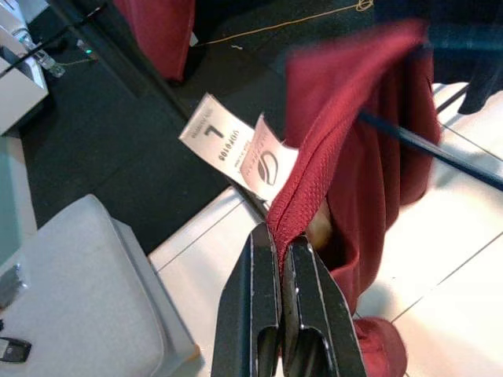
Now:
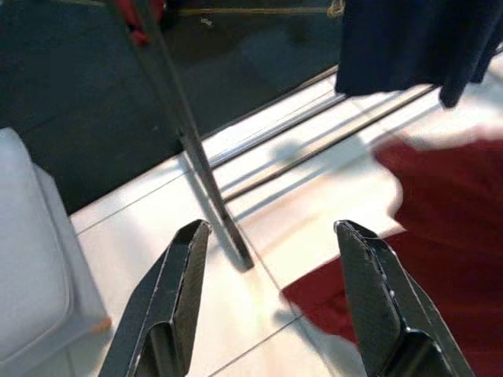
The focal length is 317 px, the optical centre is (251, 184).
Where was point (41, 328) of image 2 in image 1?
[146, 372]
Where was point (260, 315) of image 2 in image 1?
hidden
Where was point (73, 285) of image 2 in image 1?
[164, 328]
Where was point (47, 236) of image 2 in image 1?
[136, 288]
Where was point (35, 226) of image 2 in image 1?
[126, 281]
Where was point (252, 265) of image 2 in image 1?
hidden
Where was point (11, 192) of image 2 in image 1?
[102, 253]
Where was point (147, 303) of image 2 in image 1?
on the gripper
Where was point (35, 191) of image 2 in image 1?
[120, 248]
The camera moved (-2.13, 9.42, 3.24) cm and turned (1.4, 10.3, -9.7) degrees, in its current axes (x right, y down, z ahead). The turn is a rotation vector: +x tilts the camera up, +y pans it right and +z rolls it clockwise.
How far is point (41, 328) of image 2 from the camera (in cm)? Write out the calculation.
Match in image 1: (146, 372)
Lens distortion: small
Corrected for the turn = (146, 372) rotated by (-1.4, -10.3, 9.7) degrees = (40, 373)
Parallax in y = 373 - 328 = 45 px
Pixels from centre = 373 - 184 = 189 px
Depth = (focal length × move down - pixels from centre × move ahead) / parallax = (317 × 9.42 - 189 × 3.24) / 45 = (2986.14 - 612.36) / 45 = 2373.78 / 45 = 52.8 cm
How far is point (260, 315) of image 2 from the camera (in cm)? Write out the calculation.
Match in image 1: hidden, so can't triangulate
Depth ≈ 78.0 cm
